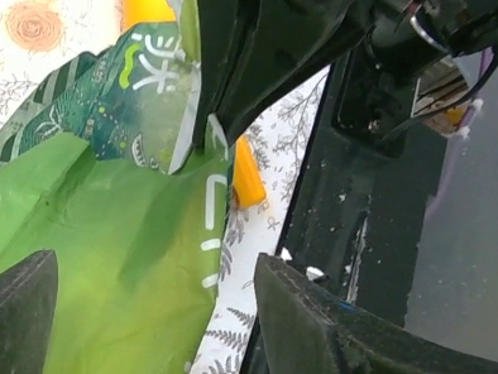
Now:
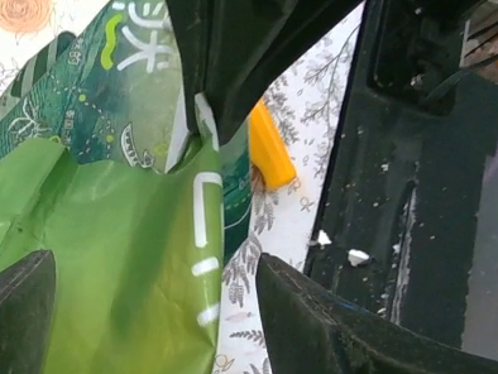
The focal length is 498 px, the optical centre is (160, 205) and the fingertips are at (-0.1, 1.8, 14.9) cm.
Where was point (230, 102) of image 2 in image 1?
[235, 125]
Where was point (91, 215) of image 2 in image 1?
[106, 200]
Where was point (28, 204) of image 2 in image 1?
[55, 183]
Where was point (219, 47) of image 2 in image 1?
[238, 82]
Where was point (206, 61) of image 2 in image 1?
[224, 90]
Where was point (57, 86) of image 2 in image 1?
[81, 98]
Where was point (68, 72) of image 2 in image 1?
[91, 88]
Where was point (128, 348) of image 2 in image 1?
[136, 298]
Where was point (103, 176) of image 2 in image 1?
[117, 171]
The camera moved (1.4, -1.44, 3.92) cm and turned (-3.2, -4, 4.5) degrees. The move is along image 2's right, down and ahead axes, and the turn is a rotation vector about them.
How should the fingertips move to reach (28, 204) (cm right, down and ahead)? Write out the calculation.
Match in image 1: (55, 183)
Lens distortion: small
With the camera's turn undone = (55, 183) rotated by (3.2, 4, -4.5) degrees = (88, 162)
Disparity in x = 88 − 28 = 60 px
Pixels from centre = 88 − 160 = -72 px
Depth = (focal length × move right − pixels from centre × move ahead) / disparity = (498 × 1.4 − (-72) × 3.92) / 60 = (697.2 − (-282.24)) / 60 = 979.44 / 60 = 16.3 cm
Right of the camera = (x − centre x) × depth / focal length = (28 − 160) × 16.3 / 498 = -4.3 cm
Down from the camera = (y − centre y) × depth / focal length = (204 − 205) × 16.3 / 498 = 0.0 cm
Offset = (right, down, depth) − fingertips = (-4.3, 0.0, 16.3) − (-0.1, 1.8, 14.9) = (-4.2, -1.8, 1.4) cm
Between the fingers? no
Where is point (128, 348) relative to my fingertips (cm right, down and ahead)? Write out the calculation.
Match in image 1: (136, 298)
Lens distortion: small
With the camera's turn undone = (136, 298) rotated by (3.2, 4, -4.5) degrees = (177, 270)
Disparity in y = 270 − 348 = -78 px
Pixels from centre = 270 − 205 = 65 px
Depth = (focal length × move down − pixels from centre × move ahead) / disparity = (498 × (-1.44) − 65 × 3.92) / (-78) = (-717.12 − 254.8) / (-78) = -971.92 / (-78) = 12.5 cm
Right of the camera = (x − centre x) × depth / focal length = (128 − 160) × 12.5 / 498 = -0.8 cm
Down from the camera = (y − centre y) × depth / focal length = (348 − 205) × 12.5 / 498 = 3.6 cm
Offset = (right, down, depth) − fingertips = (-0.8, 3.6, 12.5) − (-0.1, 1.8, 14.9) = (-0.7, 1.8, -2.4) cm
Between the fingers? maybe
